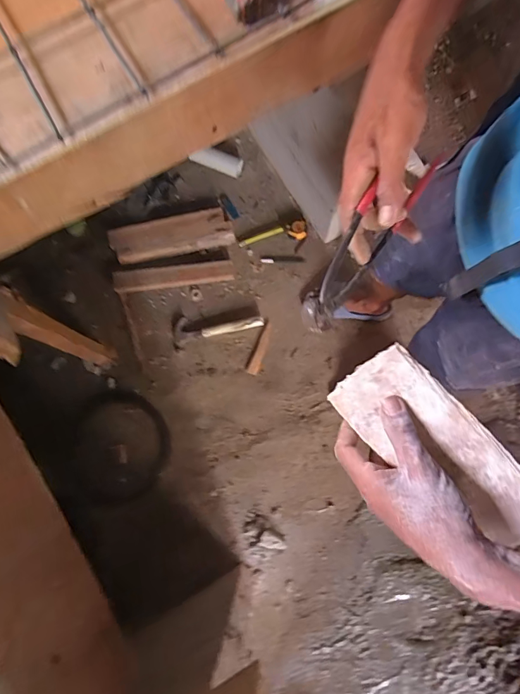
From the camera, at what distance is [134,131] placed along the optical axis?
1.660 feet

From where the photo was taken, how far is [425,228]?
0.572m

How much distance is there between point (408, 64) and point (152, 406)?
3.817 ft

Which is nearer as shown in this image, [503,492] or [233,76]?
[503,492]

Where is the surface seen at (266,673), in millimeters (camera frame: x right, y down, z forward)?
(17, 929, 1164)

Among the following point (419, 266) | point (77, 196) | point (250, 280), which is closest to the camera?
point (77, 196)

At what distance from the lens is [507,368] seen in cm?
55.4

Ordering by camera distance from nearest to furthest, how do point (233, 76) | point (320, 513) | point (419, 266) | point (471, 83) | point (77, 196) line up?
point (233, 76) → point (77, 196) → point (419, 266) → point (320, 513) → point (471, 83)

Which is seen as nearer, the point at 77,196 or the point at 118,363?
the point at 77,196

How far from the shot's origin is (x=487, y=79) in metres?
1.584

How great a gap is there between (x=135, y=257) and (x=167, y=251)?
0.107 meters

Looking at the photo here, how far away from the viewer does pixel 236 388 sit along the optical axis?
1305 mm

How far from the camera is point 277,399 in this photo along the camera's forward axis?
128.8cm

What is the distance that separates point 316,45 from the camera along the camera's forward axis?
53.0 centimetres

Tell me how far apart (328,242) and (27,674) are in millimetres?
1268

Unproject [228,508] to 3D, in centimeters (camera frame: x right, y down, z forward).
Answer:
(-9.4, 48.4, 122.3)

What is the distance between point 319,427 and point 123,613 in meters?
0.781

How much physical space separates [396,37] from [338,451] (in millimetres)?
348

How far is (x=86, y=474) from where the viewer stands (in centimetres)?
121.9

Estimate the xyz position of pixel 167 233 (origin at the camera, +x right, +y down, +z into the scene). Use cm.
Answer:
(-31.3, -38.3, 137.8)

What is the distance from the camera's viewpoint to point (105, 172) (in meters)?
0.550

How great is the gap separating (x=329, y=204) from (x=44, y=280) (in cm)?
95.2
